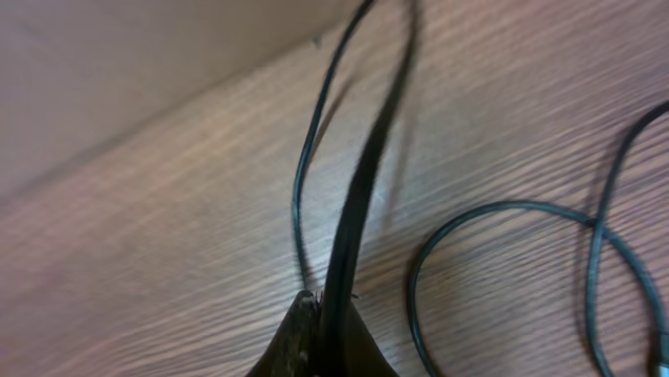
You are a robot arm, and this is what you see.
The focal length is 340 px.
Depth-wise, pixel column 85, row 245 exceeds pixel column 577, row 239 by 0.054 metres.
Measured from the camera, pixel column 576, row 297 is 0.186 metres away.
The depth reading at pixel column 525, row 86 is 0.208 metres.
